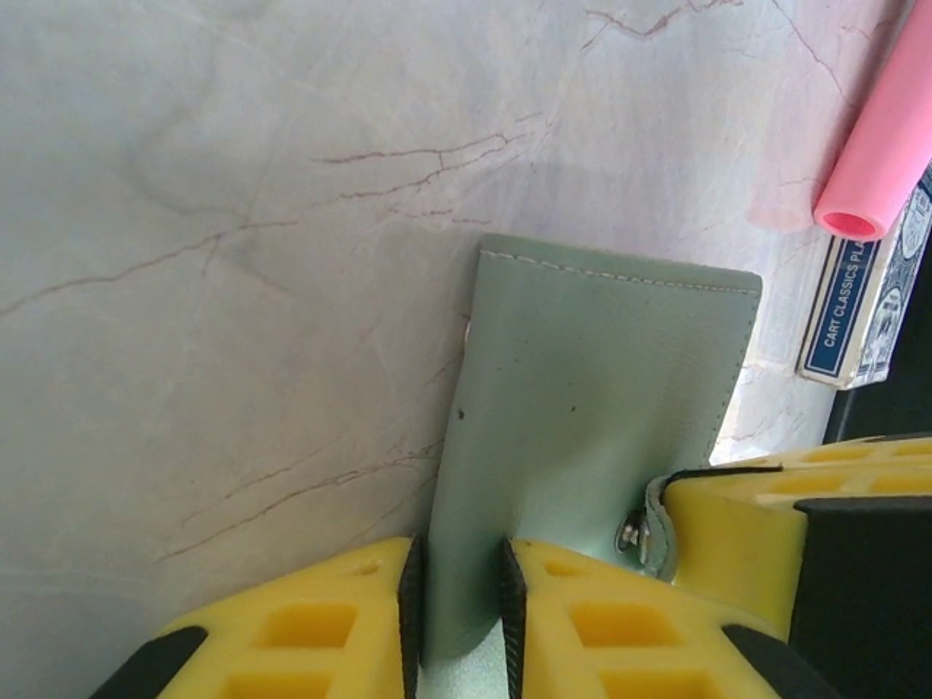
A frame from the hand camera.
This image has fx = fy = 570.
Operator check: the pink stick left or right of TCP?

Right

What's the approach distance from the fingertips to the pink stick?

4.6 in

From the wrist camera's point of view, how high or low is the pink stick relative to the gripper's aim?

Up by 1.9 in

